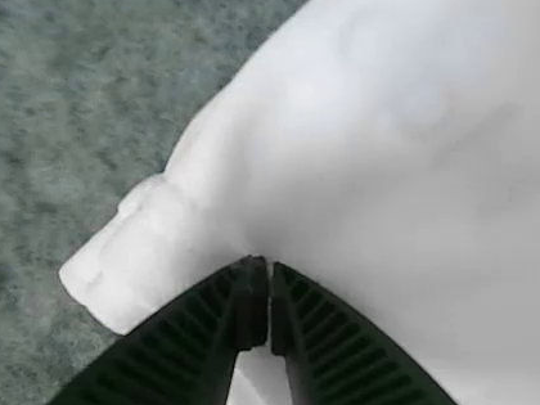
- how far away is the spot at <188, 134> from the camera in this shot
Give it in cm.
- 13.2 cm, roughly.
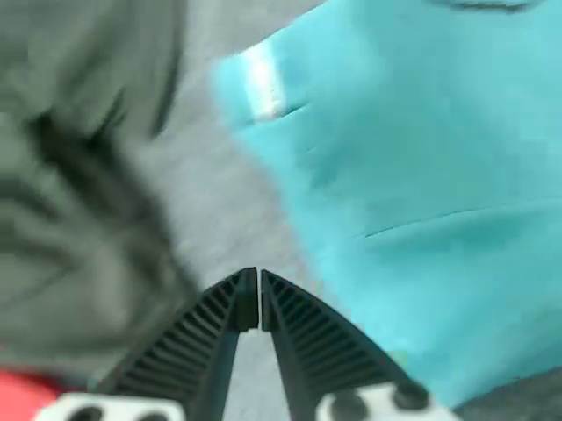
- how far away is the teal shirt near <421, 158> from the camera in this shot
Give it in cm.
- 19.5 cm, roughly.
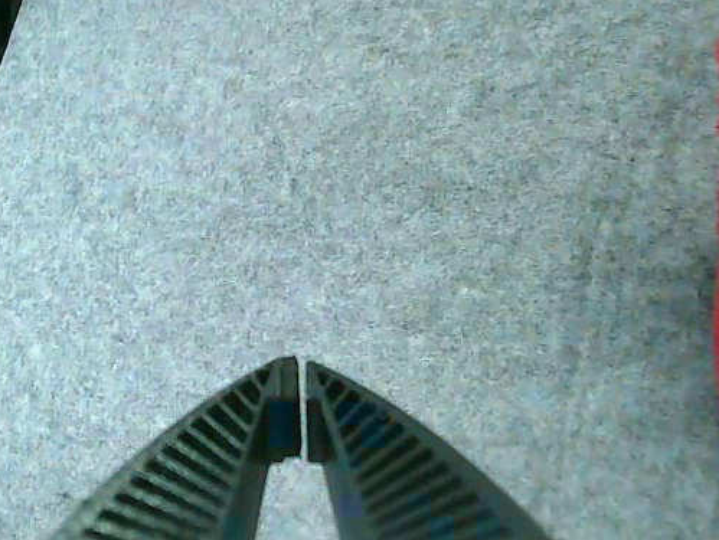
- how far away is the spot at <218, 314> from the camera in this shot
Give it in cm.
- 30.7 cm, roughly.
